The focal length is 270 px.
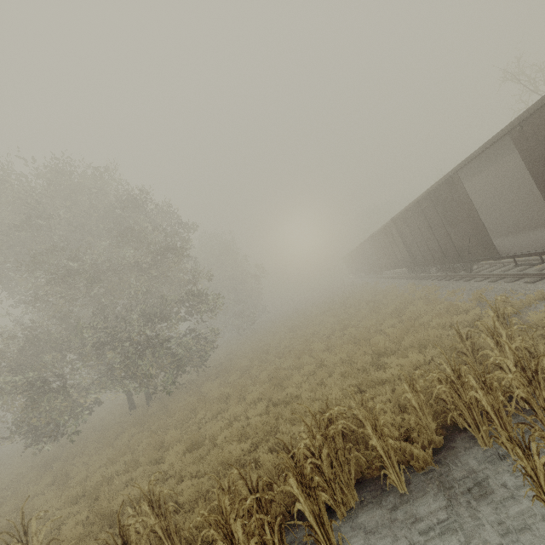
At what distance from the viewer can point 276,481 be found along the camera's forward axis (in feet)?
19.7

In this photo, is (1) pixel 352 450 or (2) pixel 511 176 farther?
(2) pixel 511 176

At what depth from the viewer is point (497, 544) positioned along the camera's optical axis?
11.3 ft

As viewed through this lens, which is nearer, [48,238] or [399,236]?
[48,238]

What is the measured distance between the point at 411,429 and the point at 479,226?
8.16m

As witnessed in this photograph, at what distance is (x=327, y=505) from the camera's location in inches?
195

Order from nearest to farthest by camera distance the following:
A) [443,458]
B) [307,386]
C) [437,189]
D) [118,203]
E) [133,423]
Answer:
1. [443,458]
2. [307,386]
3. [437,189]
4. [133,423]
5. [118,203]

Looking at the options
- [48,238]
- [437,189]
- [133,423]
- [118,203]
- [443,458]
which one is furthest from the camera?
[118,203]

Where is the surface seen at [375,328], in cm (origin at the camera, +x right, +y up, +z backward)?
(503, -273, -1336)

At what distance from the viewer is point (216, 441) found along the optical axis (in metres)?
8.18

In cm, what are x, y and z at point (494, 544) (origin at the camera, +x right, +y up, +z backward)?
(280, -344, -345)

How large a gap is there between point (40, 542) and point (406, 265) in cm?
2112

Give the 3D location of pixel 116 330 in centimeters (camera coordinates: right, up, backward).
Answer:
(-838, -313, -1461)

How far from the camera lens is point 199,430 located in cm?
1076

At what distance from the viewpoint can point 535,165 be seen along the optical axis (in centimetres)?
695

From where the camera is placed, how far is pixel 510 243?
441 inches

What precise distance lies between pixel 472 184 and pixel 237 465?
16937 mm

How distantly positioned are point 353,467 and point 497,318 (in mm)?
4643

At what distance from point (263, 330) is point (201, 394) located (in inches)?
779

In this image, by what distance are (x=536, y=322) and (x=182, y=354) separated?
1768 centimetres

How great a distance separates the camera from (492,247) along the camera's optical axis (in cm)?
988

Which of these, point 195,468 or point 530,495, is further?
point 195,468

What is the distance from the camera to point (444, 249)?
1342 cm
